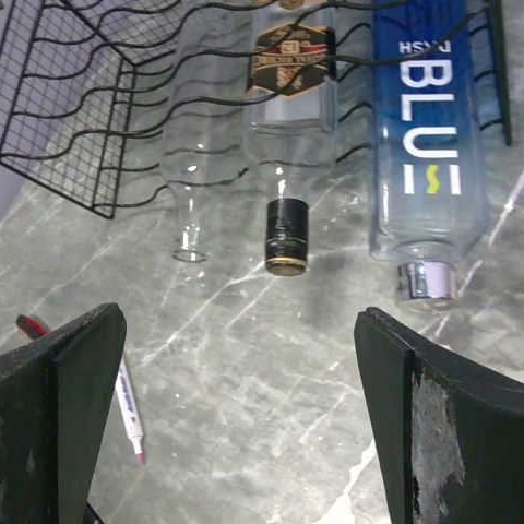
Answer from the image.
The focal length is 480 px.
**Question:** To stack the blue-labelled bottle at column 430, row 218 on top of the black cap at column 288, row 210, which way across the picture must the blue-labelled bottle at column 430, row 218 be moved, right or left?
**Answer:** Left

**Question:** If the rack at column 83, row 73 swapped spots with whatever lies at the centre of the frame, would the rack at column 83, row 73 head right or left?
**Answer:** Right

